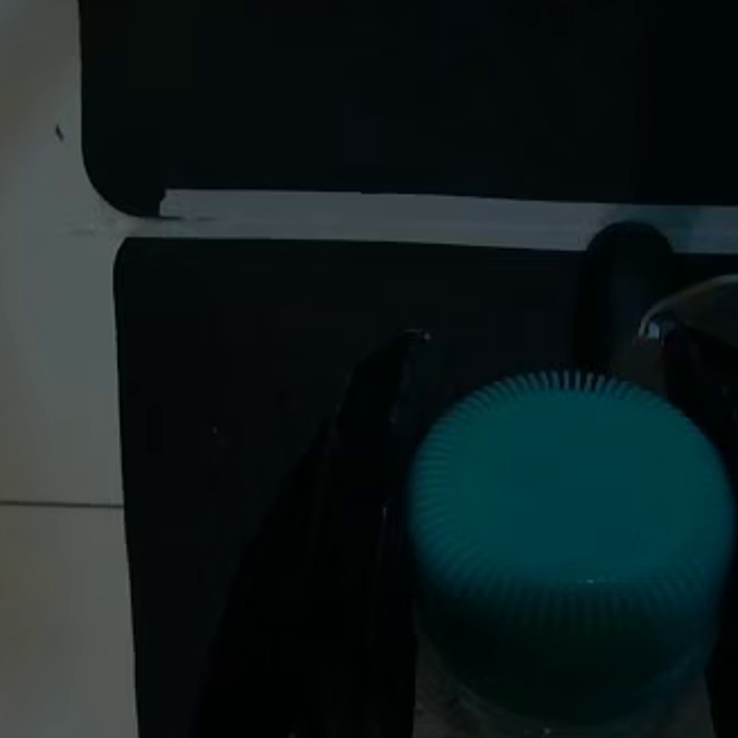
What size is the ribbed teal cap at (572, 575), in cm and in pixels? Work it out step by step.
Real size: about 2.9 cm
Edge pixels: (572, 373), (572, 723)
Size in the image = 723 - 373 = 350 px
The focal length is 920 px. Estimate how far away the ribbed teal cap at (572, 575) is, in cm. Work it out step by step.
Distance from the camera = focal length * real size / size in the image = 920 * 2.9 / 350 = 7.6 cm
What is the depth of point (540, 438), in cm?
7.9
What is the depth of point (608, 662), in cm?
6.8
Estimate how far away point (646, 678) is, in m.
0.069
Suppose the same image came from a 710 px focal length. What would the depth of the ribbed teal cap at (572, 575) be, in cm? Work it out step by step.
Distance from the camera = focal length * real size / size in the image = 710 * 2.9 / 350 = 5.9 cm
